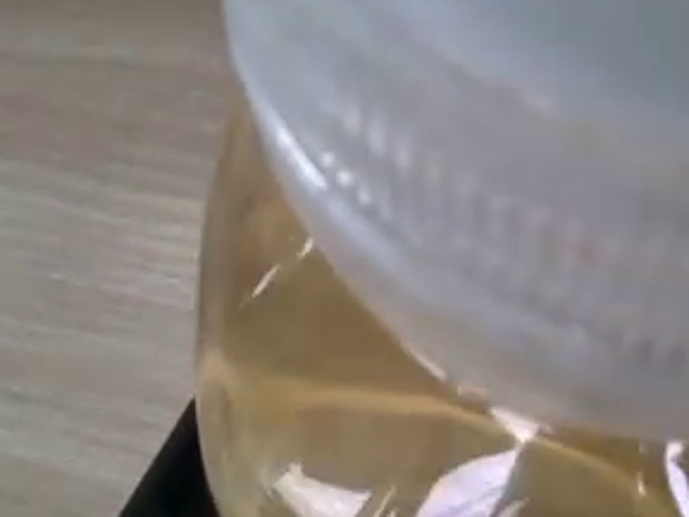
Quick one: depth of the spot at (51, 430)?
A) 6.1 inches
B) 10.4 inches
B
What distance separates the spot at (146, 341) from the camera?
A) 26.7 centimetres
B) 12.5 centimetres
A
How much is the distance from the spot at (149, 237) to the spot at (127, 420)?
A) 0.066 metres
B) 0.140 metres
A
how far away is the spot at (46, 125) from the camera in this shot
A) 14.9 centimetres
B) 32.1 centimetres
B
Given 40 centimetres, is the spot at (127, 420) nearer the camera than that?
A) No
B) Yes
B
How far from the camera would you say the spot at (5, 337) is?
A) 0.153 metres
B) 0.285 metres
B
